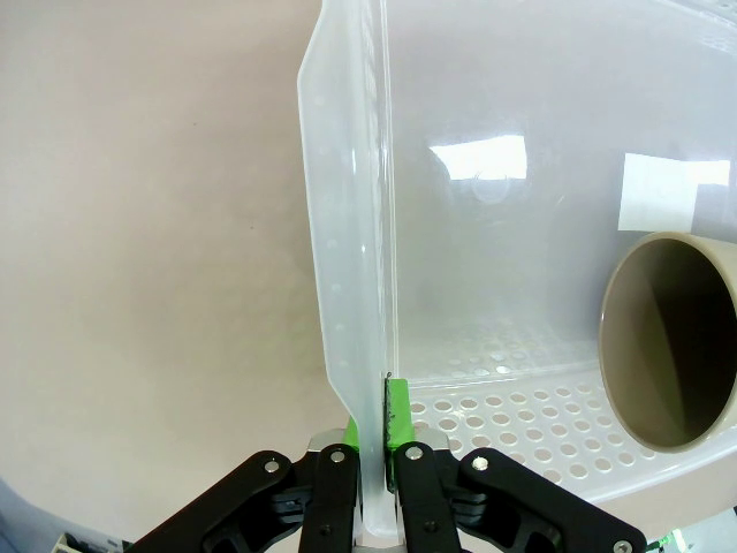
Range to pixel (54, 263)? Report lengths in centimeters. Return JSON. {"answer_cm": 19}
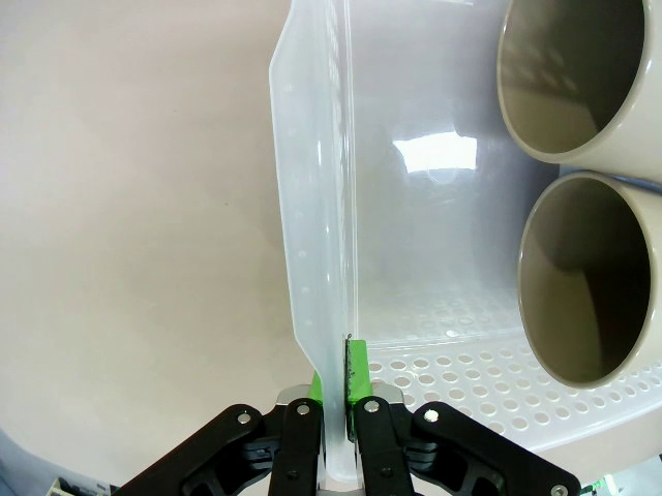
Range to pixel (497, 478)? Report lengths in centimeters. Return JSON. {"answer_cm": 7}
